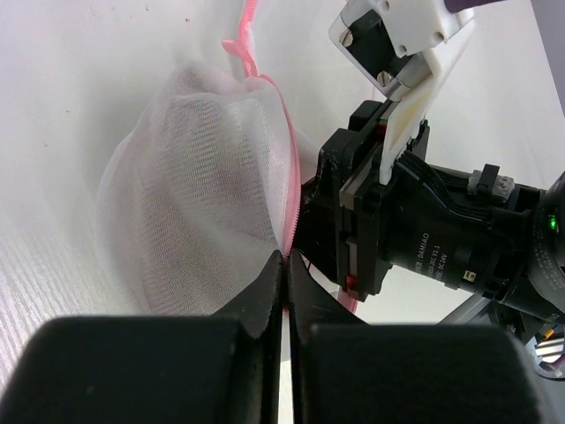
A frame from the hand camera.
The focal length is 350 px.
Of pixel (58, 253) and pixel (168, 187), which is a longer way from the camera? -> I think pixel (58, 253).
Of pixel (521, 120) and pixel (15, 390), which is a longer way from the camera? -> I think pixel (521, 120).
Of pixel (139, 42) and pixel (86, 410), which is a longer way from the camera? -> I think pixel (139, 42).
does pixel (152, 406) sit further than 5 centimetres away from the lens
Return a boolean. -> false
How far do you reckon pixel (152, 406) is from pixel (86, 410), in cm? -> Just about 0.6 centimetres.
